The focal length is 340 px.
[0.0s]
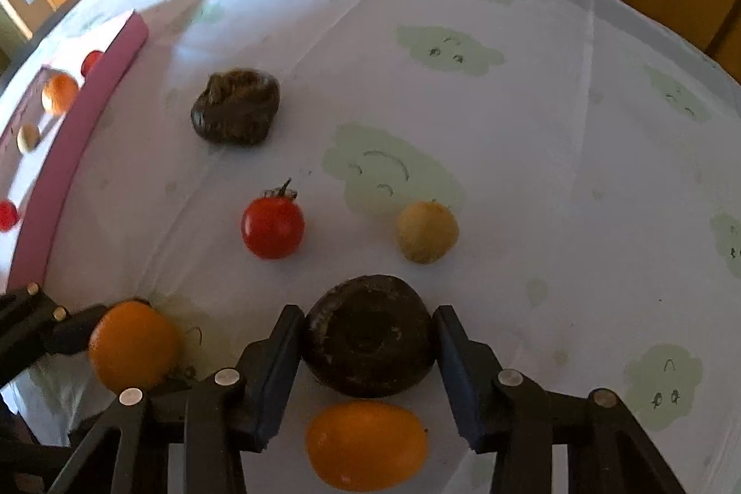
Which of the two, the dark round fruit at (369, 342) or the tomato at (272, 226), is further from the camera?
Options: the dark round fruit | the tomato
the tomato

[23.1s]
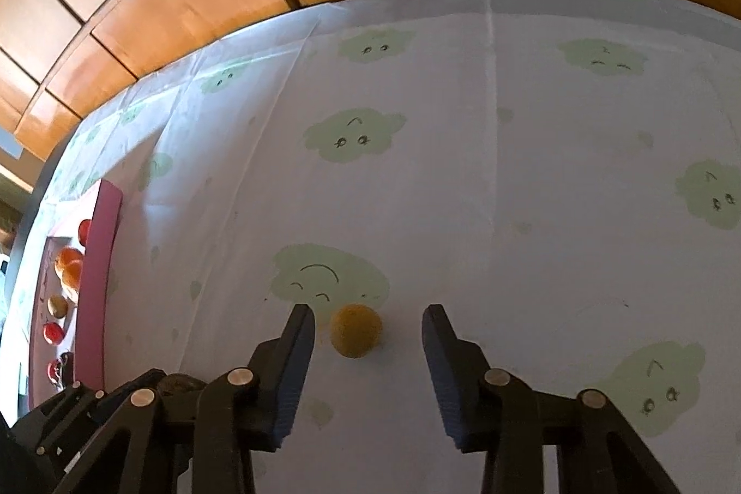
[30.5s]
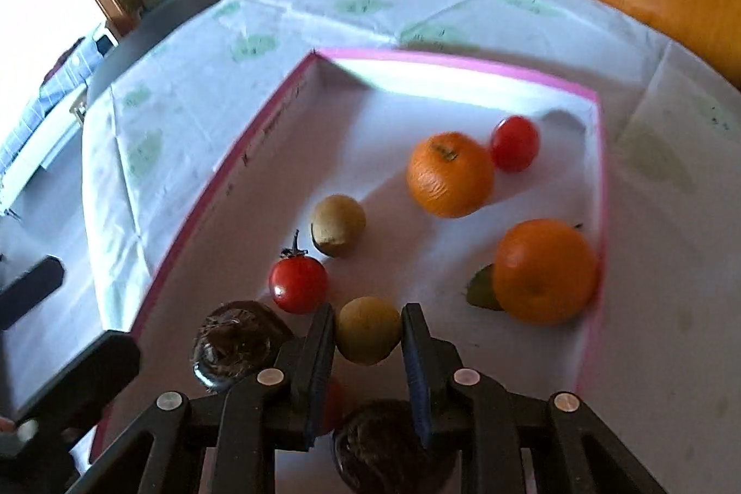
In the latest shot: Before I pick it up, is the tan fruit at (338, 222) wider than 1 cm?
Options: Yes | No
Yes

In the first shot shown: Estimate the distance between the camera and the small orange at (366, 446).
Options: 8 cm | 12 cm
8 cm

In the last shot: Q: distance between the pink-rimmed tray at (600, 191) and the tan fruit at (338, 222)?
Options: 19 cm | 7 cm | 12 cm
12 cm

